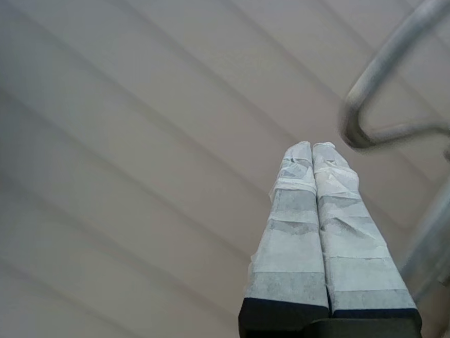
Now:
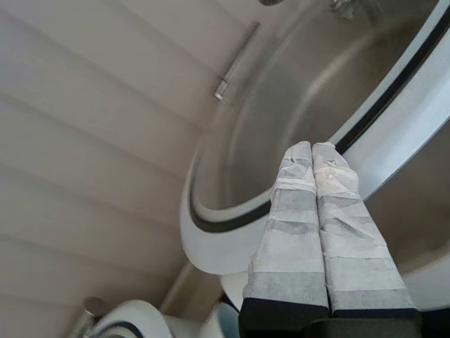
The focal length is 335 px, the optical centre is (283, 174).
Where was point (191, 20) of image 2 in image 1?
[400, 194]
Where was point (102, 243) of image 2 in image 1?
out of view
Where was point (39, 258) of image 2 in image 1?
out of view
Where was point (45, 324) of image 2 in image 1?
out of view
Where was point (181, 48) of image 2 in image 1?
[388, 218]
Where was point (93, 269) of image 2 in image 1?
out of view
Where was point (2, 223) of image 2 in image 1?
out of view
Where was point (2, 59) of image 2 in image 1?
[255, 232]
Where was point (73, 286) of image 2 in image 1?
out of view
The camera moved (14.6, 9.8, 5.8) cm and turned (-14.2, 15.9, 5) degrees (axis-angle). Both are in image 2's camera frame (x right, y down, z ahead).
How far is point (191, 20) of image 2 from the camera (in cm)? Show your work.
Same point in image 1: (400, 194)
Lens distortion: small
Corrected for the turn = (400, 194) rotated by (14.2, -15.9, -5) degrees = (301, 105)
Disparity in x = 301 - 191 = 110 px
Pixels from centre = 301 - 283 = 18 px
Depth = (focal length * move right - pixels from centre * move ahead) / disparity = (335 * 14.6 - 18 * 5.8) / 110 = (4891 - 104.4) / 110 = 4786.6 / 110 = 43.5 cm
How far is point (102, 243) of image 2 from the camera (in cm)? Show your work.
Same point in image 1: out of view, so can't triangulate
Estimated depth ≈ 45.9 cm
